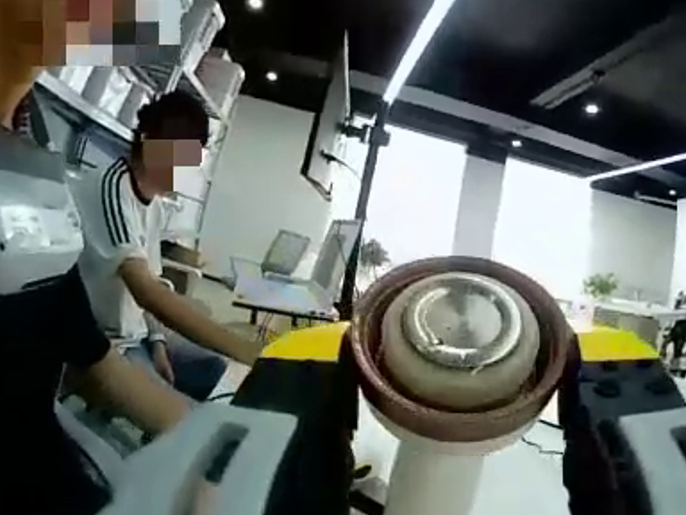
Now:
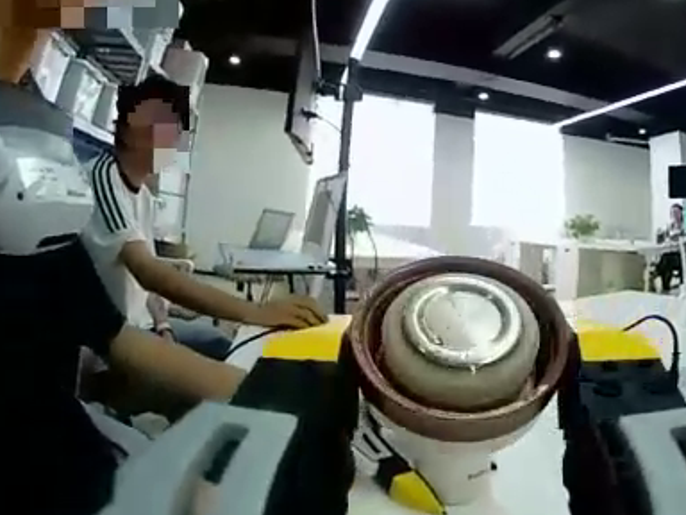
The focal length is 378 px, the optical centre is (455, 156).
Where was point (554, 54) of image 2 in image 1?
[592, 108]
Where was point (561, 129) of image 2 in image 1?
[592, 183]
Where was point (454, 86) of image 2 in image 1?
[488, 130]
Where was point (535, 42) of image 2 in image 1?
[573, 94]
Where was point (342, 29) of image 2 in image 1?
[381, 60]
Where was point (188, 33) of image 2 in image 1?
[228, 42]
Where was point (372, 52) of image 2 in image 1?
[409, 87]
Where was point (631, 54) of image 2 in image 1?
[668, 114]
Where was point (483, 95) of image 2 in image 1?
[516, 142]
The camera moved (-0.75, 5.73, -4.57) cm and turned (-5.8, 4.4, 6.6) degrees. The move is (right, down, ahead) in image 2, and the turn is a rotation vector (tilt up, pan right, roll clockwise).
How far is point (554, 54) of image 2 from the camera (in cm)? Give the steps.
Same point in image 1: (592, 108)
Lens distortion: too large to triangulate
Estimated depth ≈ 421.2 cm
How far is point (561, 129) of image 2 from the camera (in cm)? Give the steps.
Same point in image 1: (592, 183)
Lens distortion: small
Without the rotation = (592, 183) rotated by (5.8, -4.4, -6.6) degrees = (560, 131)
Disparity in y = 131 - 129 = 2 px, too small to triangulate
Estimated depth ≈ 589.8 cm
